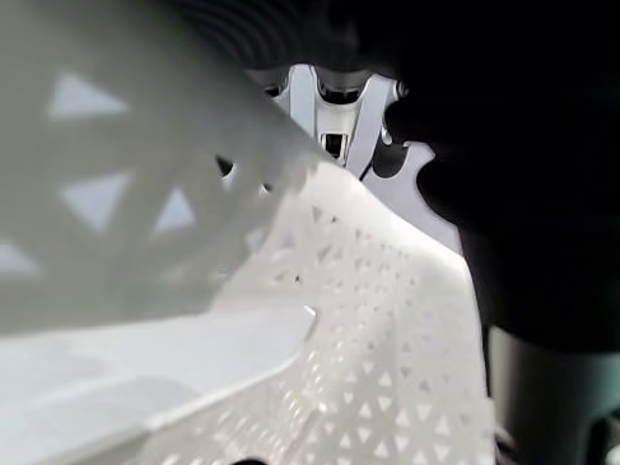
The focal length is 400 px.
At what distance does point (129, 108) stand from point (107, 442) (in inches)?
3.10

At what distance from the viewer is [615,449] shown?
0.075m

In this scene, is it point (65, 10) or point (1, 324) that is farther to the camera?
point (1, 324)

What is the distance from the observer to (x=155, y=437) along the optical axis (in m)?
0.080

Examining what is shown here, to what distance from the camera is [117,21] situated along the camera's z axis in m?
0.070

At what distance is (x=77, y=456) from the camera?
0.089 m

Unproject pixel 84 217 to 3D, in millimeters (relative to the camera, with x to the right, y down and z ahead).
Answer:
(-50, -3, 88)

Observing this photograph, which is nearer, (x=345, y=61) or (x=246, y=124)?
(x=345, y=61)

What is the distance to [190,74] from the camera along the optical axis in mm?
83

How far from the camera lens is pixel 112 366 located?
0.109 m

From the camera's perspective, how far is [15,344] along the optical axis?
0.321 feet

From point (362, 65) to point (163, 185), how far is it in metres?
0.055

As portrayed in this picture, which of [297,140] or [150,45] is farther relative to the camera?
[297,140]

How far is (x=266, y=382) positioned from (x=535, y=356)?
6.6 cm

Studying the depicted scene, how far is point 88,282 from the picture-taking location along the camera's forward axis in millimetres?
101

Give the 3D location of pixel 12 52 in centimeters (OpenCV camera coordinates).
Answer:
(-4.6, -2.8, 6.2)

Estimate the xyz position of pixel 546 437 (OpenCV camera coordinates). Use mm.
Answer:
(48, 41, 79)

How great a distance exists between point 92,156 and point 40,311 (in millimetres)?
44

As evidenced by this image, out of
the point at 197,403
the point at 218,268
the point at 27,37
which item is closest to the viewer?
the point at 27,37

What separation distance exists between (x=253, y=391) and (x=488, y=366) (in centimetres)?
5.8

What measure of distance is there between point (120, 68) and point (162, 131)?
0.016m

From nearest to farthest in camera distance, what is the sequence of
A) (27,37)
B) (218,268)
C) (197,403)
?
1. (27,37)
2. (197,403)
3. (218,268)

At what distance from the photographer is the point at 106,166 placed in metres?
0.084
